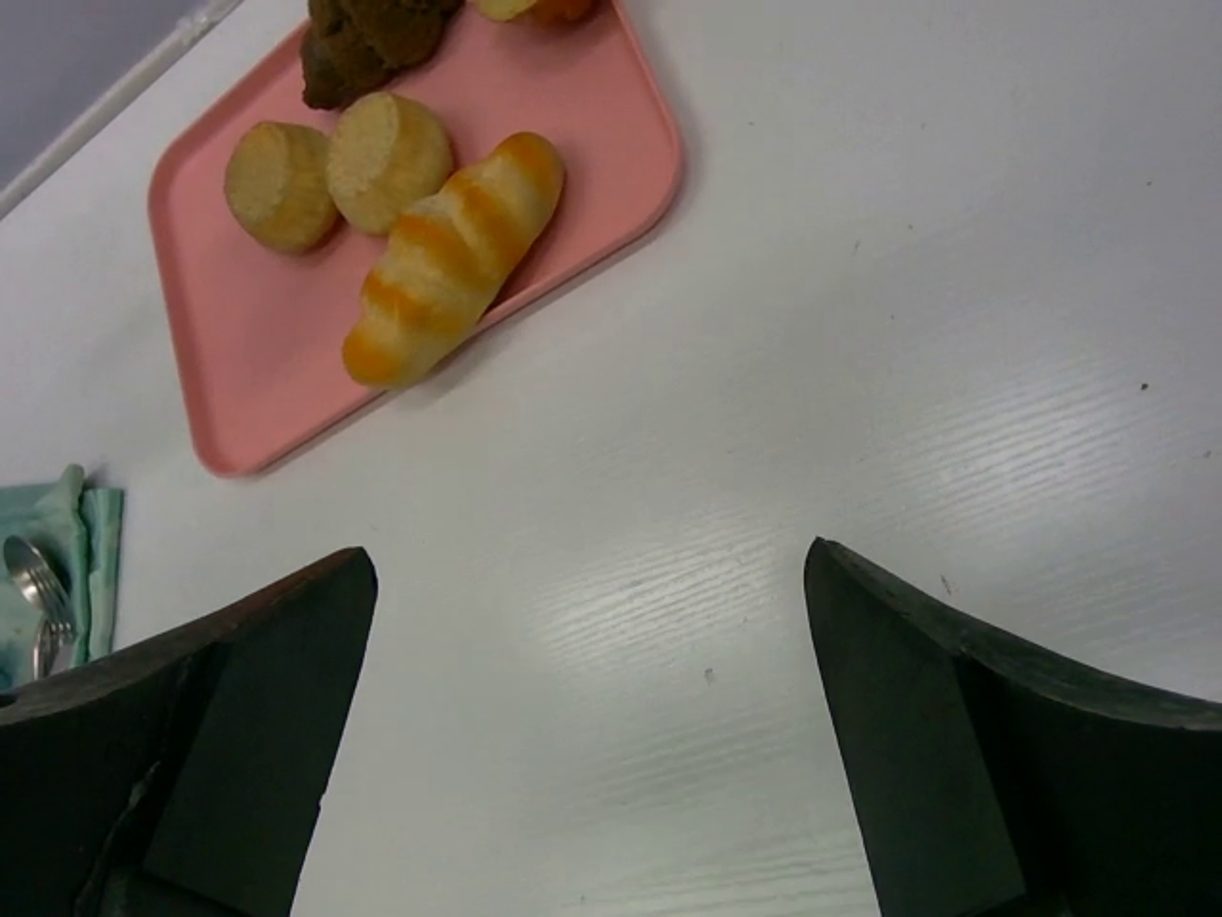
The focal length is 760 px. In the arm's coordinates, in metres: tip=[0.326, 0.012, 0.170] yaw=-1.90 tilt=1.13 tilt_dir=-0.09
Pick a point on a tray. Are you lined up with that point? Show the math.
Tray: at (260, 319)
Where the gripper would land if it went straight down: (780, 583)
Error right in the picture ~ -0.275 m
Error up in the picture ~ 0.150 m
Picture right, in the arm's axes = (cos(yaw), sin(yaw)) = (cos(-1.90), sin(-1.90)) = (-0.323, -0.946)
Picture up, in the arm's axes = (-sin(yaw), cos(yaw)) = (0.946, -0.323)
Move = error right * picture right + error up * picture up = -0.275 * (-0.323, -0.946) + 0.150 * (0.946, -0.323) = (0.231, 0.212) m
Goal = tip + move = (0.326, 0.012) + (0.231, 0.212) = (0.557, 0.224) m
Length of the move = sqrt(0.231**2 + 0.212**2) = 0.314 m
Lined up (within 0.02 m)? 0.314 >= 0.02, so no
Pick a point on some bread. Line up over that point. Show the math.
Bread: at (461, 239)
Where the gripper would land if it went straight down: (780, 583)
Error right in the picture ~ -0.112 m
Error up in the picture ~ 0.141 m
Picture right, in the arm's axes = (cos(yaw), sin(yaw)) = (cos(-1.90), sin(-1.90)) = (-0.323, -0.946)
Picture up, in the arm's axes = (-sin(yaw), cos(yaw)) = (0.946, -0.323)
Move = error right * picture right + error up * picture up = -0.112 * (-0.323, -0.946) + 0.141 * (0.946, -0.323) = (0.170, 0.060) m
Goal = tip + move = (0.326, 0.012) + (0.170, 0.060) = (0.496, 0.072) m
Length of the move = sqrt(0.170**2 + 0.060**2) = 0.180 m
Lined up already (within 0.02 m)? 0.180 >= 0.02, so no
